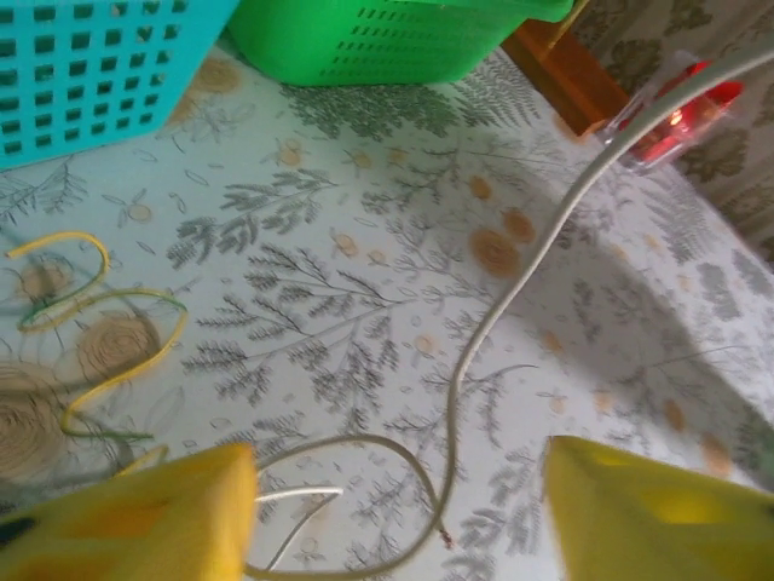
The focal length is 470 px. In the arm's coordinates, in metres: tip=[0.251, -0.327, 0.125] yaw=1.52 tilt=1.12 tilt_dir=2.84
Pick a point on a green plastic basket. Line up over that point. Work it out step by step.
Green plastic basket: at (387, 42)
Going straight down, the gripper lands at: (270, 534)
Offset right in the image ≈ 0.020 m
Offset up in the image ≈ 0.257 m
Image right, in the arm's axes = (cos(yaw), sin(yaw)) = (cos(1.52), sin(1.52)) = (0.051, 0.999)
Image up, in the arm's axes = (-sin(yaw), cos(yaw)) = (-0.999, 0.051)
Move = offset right * image right + offset up * image up = 0.020 * (0.051, 0.999) + 0.257 * (-0.999, 0.051) = (-0.256, 0.033) m
Target = tip + move = (0.251, -0.327) + (-0.256, 0.033) = (-0.005, -0.294) m
Length of the move = sqrt((-0.256)^2 + 0.033^2) = 0.258 m
Lined up before the move (within 0.02 m)? 0.258 >= 0.02, so no
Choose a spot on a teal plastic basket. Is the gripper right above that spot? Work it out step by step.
Teal plastic basket: at (73, 73)
Going straight down, the gripper lands at: (270, 534)
Offset right in the image ≈ -0.102 m
Offset up in the image ≈ 0.128 m
Image right, in the arm's axes = (cos(yaw), sin(yaw)) = (cos(1.52), sin(1.52)) = (0.051, 0.999)
Image up, in the arm's axes = (-sin(yaw), cos(yaw)) = (-0.999, 0.051)
Move = offset right * image right + offset up * image up = -0.102 * (0.051, 0.999) + 0.128 * (-0.999, 0.051) = (-0.133, -0.095) m
Target = tip + move = (0.251, -0.327) + (-0.133, -0.095) = (0.118, -0.422) m
Length of the move = sqrt((-0.133)^2 + (-0.095)^2) = 0.163 m
Lined up (within 0.02 m)? 0.163 >= 0.02, so no
